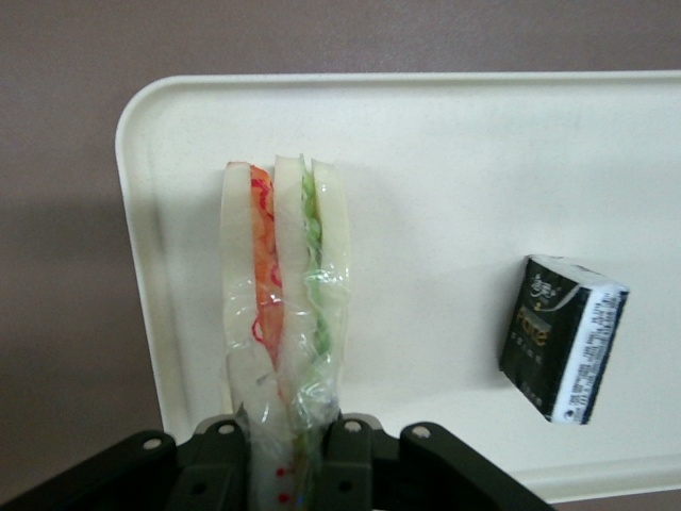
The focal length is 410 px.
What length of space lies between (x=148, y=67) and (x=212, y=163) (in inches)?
1.99

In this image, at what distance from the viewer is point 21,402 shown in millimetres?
228

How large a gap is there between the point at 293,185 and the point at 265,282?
0.119 feet

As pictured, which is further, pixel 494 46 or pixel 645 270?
pixel 645 270

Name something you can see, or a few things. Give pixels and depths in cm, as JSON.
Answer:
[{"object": "beige tray", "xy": [459, 149], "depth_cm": 21.6}, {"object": "sandwich", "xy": [282, 289], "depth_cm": 13.3}]

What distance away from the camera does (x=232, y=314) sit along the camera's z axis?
0.440ft

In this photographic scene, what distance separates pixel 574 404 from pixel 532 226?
95mm

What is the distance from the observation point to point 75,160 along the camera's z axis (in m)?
0.198

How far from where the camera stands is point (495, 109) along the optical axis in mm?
212

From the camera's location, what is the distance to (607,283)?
0.191 meters

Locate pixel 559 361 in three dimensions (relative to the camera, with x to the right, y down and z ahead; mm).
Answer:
(104, 49, 199)

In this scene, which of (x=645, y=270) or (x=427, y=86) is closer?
(x=427, y=86)

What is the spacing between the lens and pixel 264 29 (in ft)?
0.627

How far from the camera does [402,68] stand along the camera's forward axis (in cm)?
20.2

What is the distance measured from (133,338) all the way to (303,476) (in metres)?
0.153

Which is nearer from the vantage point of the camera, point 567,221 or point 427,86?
point 427,86

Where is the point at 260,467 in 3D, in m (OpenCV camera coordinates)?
(-0.023, 0.057, 0.113)

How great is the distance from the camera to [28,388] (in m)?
0.226
